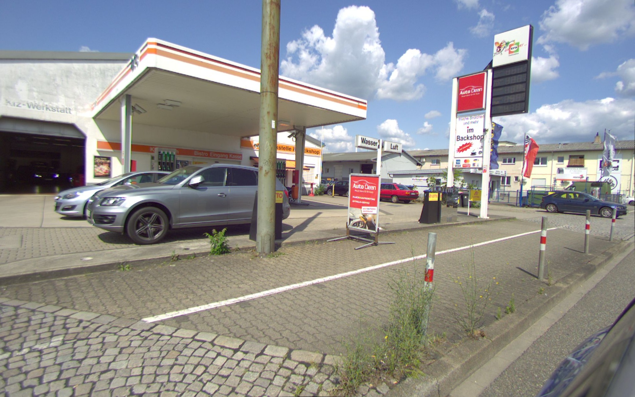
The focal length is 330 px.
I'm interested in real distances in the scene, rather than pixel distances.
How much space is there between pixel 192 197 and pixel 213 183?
5.16 ft

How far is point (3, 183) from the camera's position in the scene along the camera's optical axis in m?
21.4

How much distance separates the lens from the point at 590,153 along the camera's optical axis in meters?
46.4

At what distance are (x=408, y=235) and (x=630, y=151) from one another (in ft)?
173

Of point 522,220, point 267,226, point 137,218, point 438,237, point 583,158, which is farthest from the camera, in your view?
point 583,158

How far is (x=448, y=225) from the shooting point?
36.0 ft

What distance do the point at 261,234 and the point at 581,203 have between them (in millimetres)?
22117

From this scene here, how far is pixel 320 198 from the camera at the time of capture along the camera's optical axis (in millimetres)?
25071

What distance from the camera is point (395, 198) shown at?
80.7 feet

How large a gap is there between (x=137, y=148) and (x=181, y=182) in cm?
1509

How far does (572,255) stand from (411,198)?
17.4 m

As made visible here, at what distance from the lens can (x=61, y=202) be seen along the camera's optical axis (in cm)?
933

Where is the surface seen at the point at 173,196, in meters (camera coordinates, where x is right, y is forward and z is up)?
(-2.85, 6.67, -0.04)

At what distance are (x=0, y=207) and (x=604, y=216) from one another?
94.4 ft

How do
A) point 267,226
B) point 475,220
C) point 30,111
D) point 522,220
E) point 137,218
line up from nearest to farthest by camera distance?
point 267,226
point 137,218
point 475,220
point 522,220
point 30,111

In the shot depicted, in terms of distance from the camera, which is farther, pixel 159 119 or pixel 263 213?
pixel 159 119

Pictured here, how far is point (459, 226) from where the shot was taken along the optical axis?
1088 cm

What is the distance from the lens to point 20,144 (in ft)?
109

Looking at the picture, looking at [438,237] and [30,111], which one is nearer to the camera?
[438,237]

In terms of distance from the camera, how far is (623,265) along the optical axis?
6692mm

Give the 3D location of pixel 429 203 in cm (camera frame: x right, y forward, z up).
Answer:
(383, 1079, -30)

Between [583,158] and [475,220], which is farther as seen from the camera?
[583,158]

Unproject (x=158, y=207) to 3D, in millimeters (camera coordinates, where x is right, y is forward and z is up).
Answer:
(-3051, 6494, -243)
